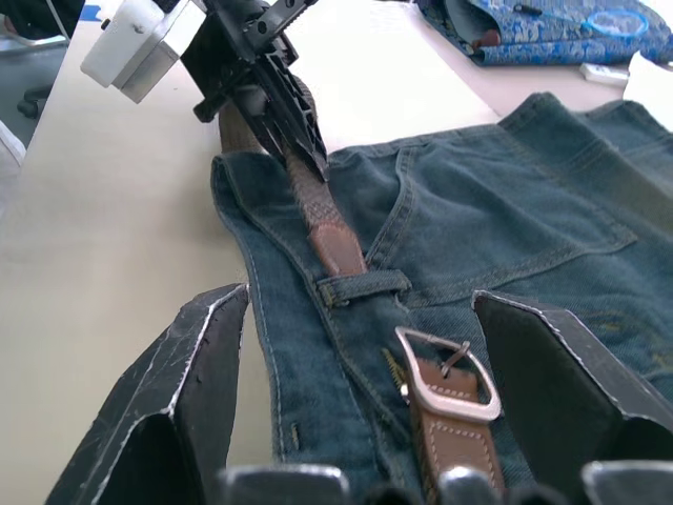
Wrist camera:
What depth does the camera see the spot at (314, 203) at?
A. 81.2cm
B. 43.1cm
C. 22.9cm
C
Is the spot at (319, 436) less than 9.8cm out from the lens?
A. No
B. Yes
A
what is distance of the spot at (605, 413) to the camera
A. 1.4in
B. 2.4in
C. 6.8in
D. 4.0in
B
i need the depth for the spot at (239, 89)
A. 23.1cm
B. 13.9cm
A
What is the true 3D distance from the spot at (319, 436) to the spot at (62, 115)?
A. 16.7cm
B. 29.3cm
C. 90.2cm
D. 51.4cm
B
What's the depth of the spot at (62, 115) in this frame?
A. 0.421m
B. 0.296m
B
